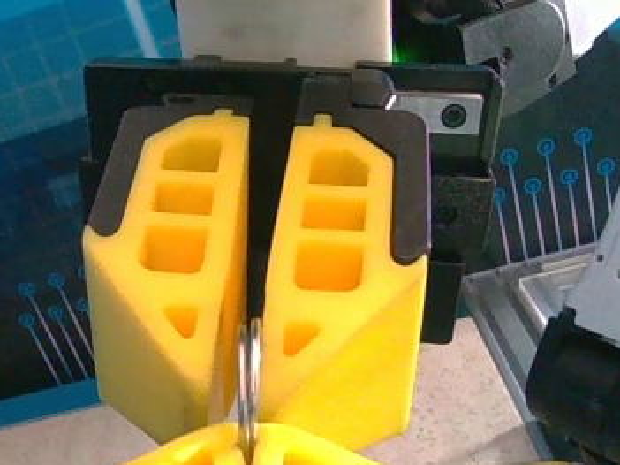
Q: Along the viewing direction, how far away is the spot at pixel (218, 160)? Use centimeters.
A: 13.2 cm
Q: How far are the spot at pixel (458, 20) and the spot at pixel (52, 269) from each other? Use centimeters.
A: 60.8 cm
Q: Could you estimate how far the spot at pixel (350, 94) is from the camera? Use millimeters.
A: 142 mm
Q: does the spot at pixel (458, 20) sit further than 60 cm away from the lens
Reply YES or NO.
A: NO
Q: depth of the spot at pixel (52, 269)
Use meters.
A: 0.735 m
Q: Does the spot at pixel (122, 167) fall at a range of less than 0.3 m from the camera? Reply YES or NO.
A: YES
